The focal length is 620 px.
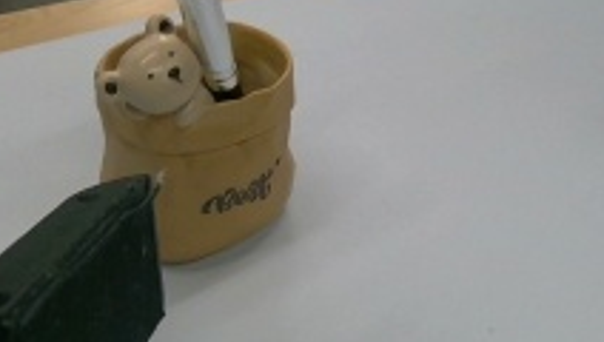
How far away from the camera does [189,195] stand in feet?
0.803

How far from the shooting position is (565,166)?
33.7 cm

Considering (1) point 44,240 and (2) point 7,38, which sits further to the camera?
(2) point 7,38

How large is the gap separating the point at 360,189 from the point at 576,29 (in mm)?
276

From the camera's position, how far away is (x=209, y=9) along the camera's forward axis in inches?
8.02

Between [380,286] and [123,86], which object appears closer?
[123,86]

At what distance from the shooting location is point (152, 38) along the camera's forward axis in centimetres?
21.3

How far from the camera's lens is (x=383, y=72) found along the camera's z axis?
1.332 feet

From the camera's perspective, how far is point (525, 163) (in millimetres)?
338

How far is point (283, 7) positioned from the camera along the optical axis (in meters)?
0.472

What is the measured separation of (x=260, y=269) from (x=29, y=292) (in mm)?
206

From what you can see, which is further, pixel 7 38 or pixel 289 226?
pixel 7 38

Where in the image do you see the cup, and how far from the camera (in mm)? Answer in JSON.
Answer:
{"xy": [200, 172], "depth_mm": 240}

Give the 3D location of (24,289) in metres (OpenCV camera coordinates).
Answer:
(-0.029, 0.013, 0.068)

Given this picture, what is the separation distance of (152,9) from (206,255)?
29.3cm

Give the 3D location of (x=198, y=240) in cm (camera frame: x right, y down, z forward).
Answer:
(-4.2, 2.9, 25.9)

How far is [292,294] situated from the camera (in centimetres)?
26.0

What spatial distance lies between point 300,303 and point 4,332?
200mm
